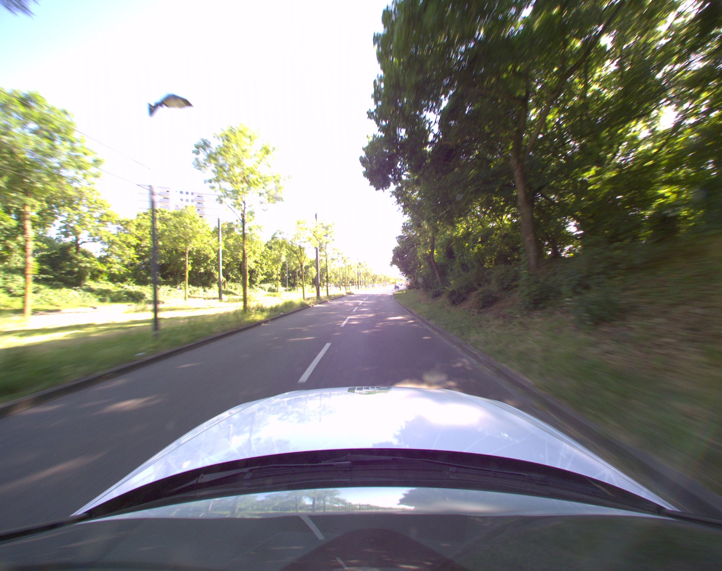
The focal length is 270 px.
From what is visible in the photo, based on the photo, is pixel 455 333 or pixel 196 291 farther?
pixel 196 291

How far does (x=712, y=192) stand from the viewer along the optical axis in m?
4.97

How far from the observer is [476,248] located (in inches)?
760

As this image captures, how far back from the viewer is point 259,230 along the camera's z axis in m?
33.3

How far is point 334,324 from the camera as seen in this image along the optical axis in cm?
1070

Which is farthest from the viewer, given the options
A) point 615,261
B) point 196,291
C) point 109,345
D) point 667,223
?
point 196,291

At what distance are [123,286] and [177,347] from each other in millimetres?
30587

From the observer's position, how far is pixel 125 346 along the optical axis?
223 inches

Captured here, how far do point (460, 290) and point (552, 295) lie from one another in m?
6.35

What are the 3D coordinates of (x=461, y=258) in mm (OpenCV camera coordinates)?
(7305, -1929, 20688)

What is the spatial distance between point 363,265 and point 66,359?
2613 inches

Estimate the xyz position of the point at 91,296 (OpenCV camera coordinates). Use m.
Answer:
(-24.51, 1.10, 24.10)

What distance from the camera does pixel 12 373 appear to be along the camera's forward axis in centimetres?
373

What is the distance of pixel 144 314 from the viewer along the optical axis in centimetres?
1439

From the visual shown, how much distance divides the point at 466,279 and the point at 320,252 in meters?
19.3

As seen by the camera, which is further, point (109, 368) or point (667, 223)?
point (667, 223)

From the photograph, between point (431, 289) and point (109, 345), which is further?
point (431, 289)

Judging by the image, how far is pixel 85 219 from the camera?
21311 mm

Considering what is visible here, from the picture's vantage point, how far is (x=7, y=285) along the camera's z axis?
19.2m

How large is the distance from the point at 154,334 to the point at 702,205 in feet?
38.6

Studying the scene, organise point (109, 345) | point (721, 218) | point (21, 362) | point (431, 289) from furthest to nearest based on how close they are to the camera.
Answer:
point (431, 289) > point (109, 345) > point (721, 218) > point (21, 362)

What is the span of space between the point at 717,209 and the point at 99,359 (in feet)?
36.9

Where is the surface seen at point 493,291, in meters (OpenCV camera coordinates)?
(5.27, 0.30, 11.19)
